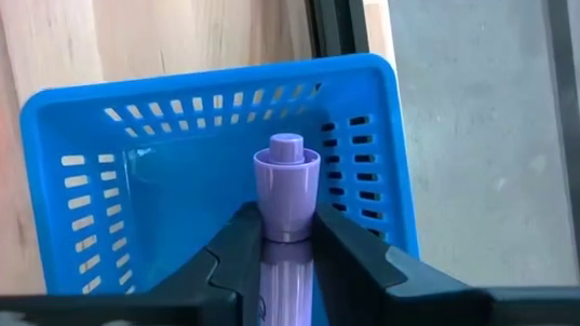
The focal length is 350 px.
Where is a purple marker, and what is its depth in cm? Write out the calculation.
Location: (287, 163)
Opposite edges: (287, 134), (287, 242)
Span in the image = 242 - 134 = 108 px
Physical span ~ 2.9 cm
Distance = focal length * physical span / span in the image = 350 * 2.9 / 108 = 9.4 cm
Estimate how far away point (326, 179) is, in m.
0.164
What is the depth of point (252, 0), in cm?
16.7
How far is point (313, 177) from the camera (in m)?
0.093
